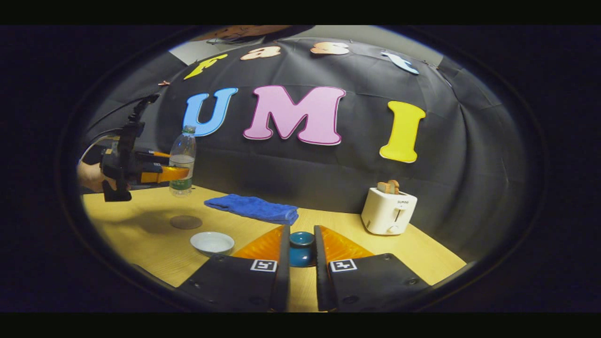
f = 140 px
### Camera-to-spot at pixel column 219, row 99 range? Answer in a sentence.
Measured from the camera, the spot at pixel column 219, row 99 is 471 mm away.

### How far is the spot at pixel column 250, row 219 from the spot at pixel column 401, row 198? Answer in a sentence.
The actual distance between the spot at pixel column 250, row 219 and the spot at pixel column 401, row 198 is close to 464 mm.

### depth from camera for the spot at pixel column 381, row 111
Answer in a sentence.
The distance between the camera and the spot at pixel column 381, row 111 comes out to 424 mm.

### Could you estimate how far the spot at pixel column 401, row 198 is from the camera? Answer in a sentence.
Seen from the camera, the spot at pixel column 401, row 198 lies at a depth of 331 mm.

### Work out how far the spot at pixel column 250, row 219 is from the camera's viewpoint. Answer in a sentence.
The range from the camera to the spot at pixel column 250, row 219 is 410 mm.

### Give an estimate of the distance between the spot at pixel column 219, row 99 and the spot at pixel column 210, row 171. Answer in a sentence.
Taking depth into account, the spot at pixel column 219, row 99 and the spot at pixel column 210, row 171 are 407 mm apart.

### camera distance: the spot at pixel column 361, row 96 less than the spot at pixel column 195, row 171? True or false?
true

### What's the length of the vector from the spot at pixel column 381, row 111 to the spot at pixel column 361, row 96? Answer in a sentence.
From the spot at pixel column 381, row 111 to the spot at pixel column 361, row 96 it is 103 mm.

